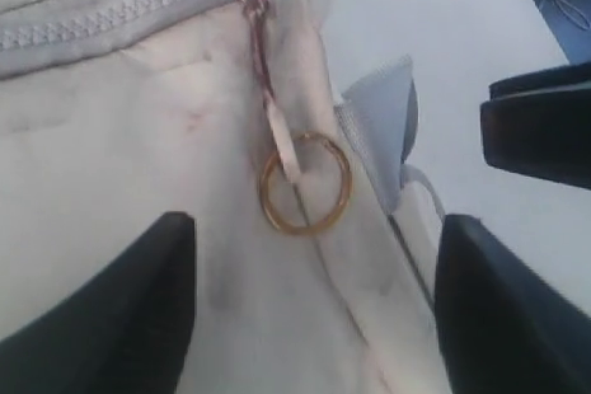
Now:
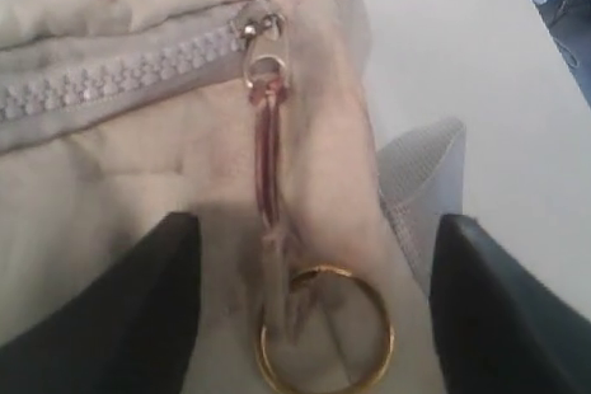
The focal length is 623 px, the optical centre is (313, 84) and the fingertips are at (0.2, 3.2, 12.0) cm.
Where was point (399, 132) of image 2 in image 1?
[367, 73]
